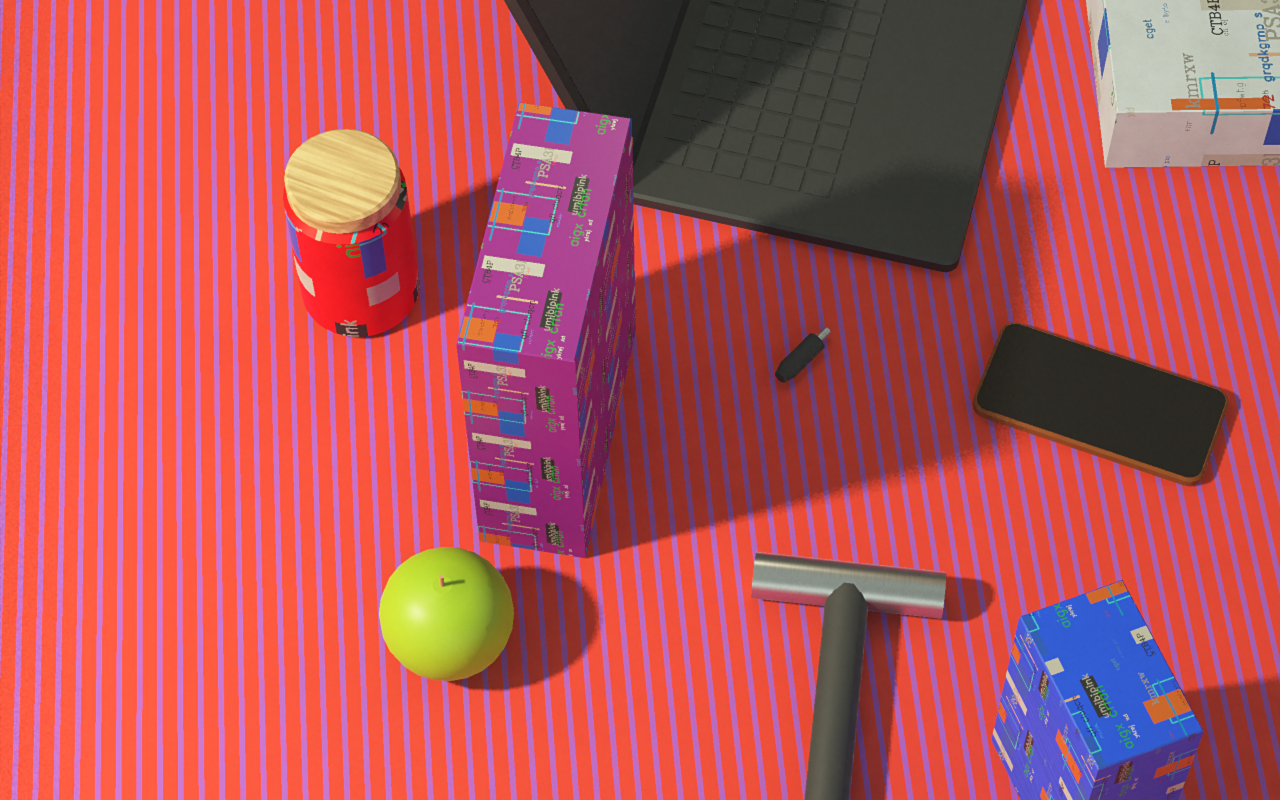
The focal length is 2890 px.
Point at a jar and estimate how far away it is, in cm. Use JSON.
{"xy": [351, 232], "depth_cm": 168.3}
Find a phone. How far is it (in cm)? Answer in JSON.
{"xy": [1101, 403], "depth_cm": 173.8}
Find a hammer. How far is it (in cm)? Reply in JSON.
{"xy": [842, 643], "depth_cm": 163.7}
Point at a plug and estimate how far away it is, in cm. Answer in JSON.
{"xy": [801, 355], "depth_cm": 175.3}
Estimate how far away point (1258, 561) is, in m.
1.691
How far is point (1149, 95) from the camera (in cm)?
179.4
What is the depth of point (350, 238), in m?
1.684
